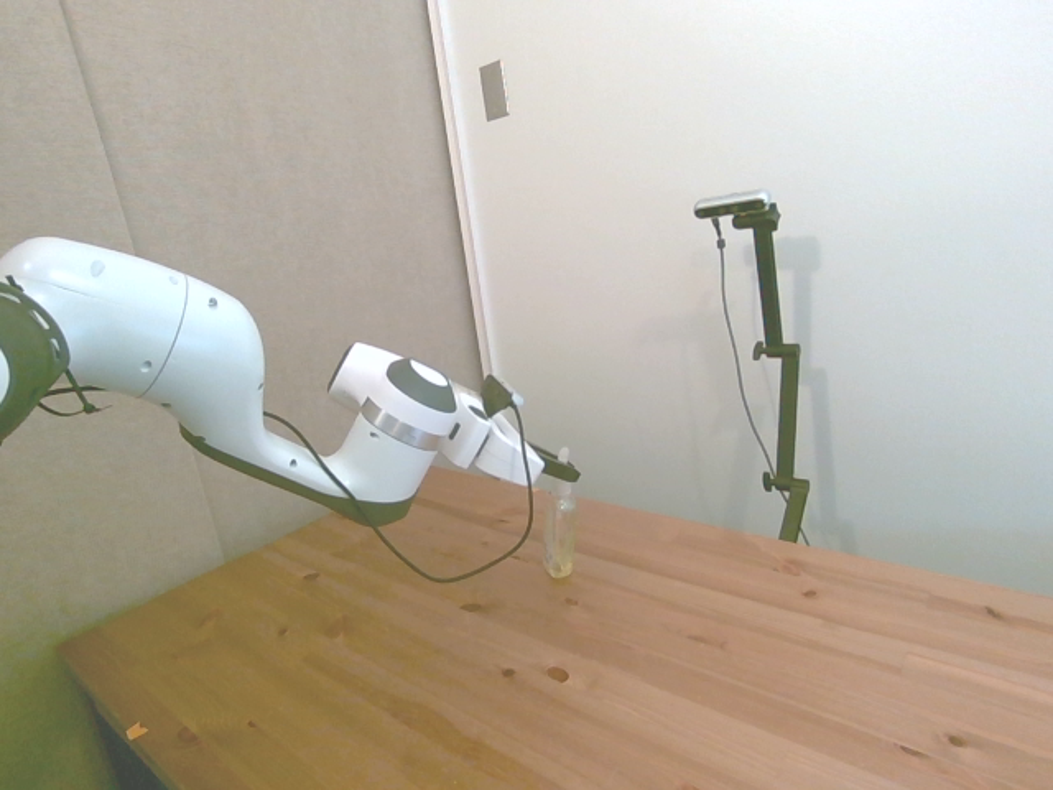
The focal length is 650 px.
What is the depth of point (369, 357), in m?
0.747
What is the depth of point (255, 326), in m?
0.543
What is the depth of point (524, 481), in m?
0.773
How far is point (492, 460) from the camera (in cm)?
76.0
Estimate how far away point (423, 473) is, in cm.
71.0
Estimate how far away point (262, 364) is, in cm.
54.7
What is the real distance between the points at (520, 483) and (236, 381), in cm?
35.1
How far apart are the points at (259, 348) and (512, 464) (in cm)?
32.5
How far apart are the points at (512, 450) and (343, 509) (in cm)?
20.1
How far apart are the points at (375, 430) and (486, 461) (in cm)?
14.3
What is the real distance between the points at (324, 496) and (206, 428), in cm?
14.5
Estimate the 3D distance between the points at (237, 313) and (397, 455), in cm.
22.0
